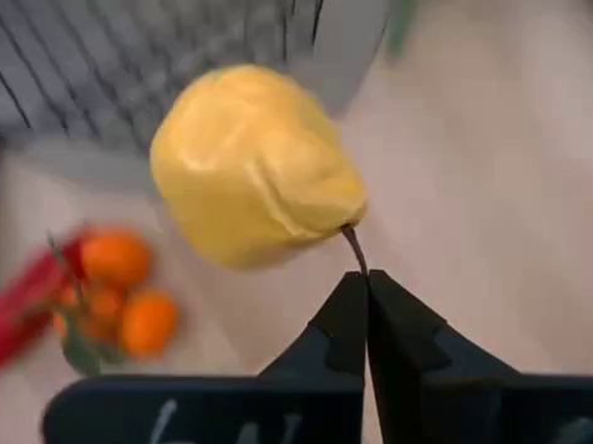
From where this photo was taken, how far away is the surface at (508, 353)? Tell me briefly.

Approximately 0.291m.

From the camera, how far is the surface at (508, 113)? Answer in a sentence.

It's 0.315m away.

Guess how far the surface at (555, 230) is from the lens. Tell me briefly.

0.300m, roughly.

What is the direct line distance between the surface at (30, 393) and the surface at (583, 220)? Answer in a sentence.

They're about 0.435m apart.

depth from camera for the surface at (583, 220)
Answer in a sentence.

It's 0.300m away.

